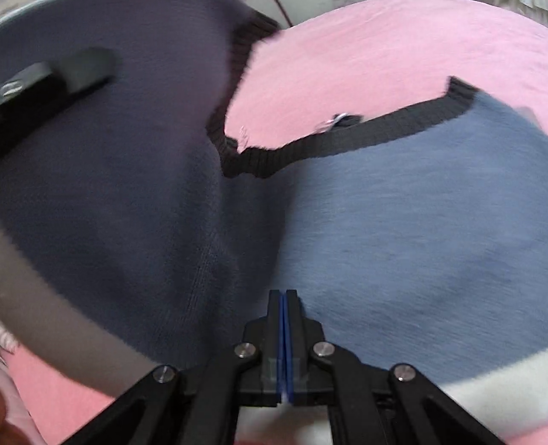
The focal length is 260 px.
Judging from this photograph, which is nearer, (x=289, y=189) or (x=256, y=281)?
(x=256, y=281)

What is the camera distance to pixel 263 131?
0.318 metres

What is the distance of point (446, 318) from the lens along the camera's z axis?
0.094 meters

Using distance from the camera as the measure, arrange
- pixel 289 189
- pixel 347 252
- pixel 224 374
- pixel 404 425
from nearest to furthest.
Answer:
pixel 404 425 < pixel 224 374 < pixel 347 252 < pixel 289 189

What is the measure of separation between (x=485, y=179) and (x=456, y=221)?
0.121ft

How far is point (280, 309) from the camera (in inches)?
4.04

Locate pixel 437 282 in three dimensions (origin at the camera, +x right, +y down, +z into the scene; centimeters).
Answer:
(7.9, 2.9, 10.6)

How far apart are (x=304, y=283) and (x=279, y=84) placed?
401mm

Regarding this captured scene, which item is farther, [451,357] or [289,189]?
[289,189]

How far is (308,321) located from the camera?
94 millimetres

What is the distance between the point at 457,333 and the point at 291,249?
10.5 cm

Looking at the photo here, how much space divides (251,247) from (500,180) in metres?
0.164

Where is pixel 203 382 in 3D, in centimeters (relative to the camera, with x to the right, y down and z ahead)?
(-2.0, 4.5, 6.1)

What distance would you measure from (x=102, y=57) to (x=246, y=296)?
142 mm

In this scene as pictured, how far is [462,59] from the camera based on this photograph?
0.704 feet

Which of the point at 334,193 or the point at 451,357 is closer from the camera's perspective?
the point at 451,357

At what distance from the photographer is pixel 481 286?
0.093 m

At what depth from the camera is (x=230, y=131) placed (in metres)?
0.376

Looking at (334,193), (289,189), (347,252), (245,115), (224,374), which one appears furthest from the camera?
(245,115)

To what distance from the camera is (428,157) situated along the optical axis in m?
0.149

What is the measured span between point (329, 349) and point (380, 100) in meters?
0.249

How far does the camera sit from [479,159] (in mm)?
125

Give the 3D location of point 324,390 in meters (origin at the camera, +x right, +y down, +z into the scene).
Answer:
(0.014, 0.048, 0.062)
